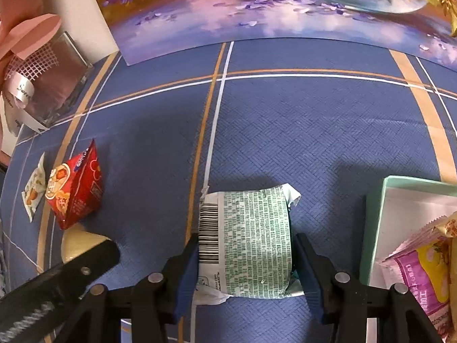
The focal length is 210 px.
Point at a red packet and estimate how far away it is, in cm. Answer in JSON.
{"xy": [74, 183], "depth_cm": 11.6}
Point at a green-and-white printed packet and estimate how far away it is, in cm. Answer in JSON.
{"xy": [245, 247], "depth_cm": 10.1}
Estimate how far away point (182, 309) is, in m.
0.07
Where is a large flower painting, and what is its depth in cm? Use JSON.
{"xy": [159, 15], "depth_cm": 17.0}
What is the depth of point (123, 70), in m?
0.23
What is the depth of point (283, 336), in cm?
10.3
